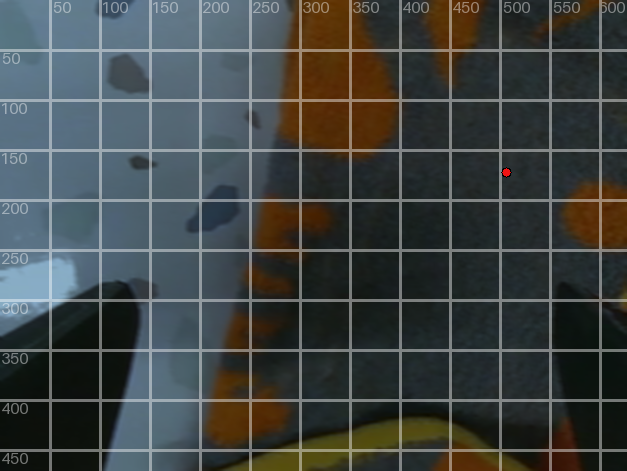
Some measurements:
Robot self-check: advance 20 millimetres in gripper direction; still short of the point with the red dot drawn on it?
yes
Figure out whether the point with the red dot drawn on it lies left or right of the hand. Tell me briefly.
The point with the red dot drawn on it? right.
